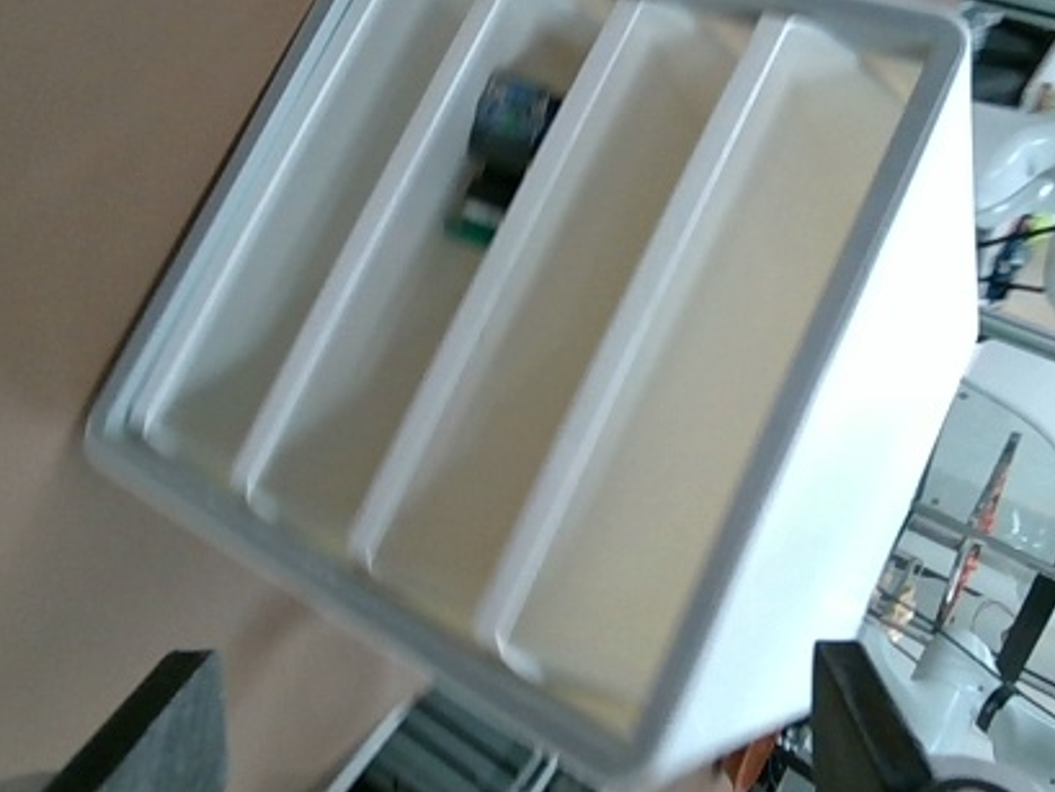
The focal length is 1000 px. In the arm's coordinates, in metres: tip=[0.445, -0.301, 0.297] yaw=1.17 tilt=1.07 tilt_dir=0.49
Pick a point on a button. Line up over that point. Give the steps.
Button: at (501, 148)
Going straight down, the gripper lands: left of the picture
Gap right in the picture: about 0.234 m
Gap up in the picture: about -0.081 m
Picture right, in the arm's axes = (cos(yaw), sin(yaw)) = (cos(1.17), sin(1.17)) = (0.390, 0.921)
Picture up, in the arm's axes = (-sin(yaw), cos(yaw)) = (-0.921, 0.390)
Move = gap right * picture right + gap up * picture up = 0.234 * (0.390, 0.921) + (-0.081) * (-0.921, 0.390) = (0.166, 0.184) m
Target = tip + move = (0.445, -0.301) + (0.166, 0.184) = (0.611, -0.117) m
Distance to move = sqrt(0.166^2 + 0.184^2) = 0.248 m
Lined up before the move (within 0.02 m)? 0.248 >= 0.02, so no
